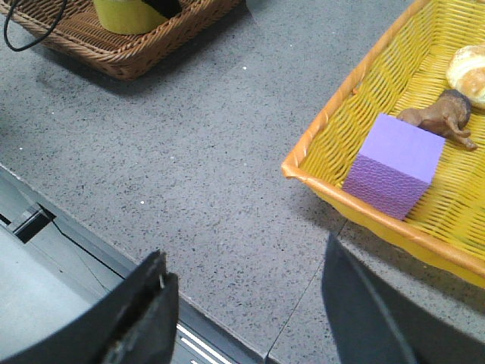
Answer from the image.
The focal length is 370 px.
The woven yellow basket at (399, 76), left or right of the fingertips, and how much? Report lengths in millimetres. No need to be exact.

It comes to 186 millimeters to the right.

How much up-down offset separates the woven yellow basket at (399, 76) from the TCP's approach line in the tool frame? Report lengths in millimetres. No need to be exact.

21 millimeters up relative to the gripper axis.

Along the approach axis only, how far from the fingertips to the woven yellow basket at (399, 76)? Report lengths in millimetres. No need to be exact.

Roughly 368 millimeters.

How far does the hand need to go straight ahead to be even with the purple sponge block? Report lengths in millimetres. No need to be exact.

Roughly 187 millimeters ahead of the tips.

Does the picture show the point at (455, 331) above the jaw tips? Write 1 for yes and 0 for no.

0.

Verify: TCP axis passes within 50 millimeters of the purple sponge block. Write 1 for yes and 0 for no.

0

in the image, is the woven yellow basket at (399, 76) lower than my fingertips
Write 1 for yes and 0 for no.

0.

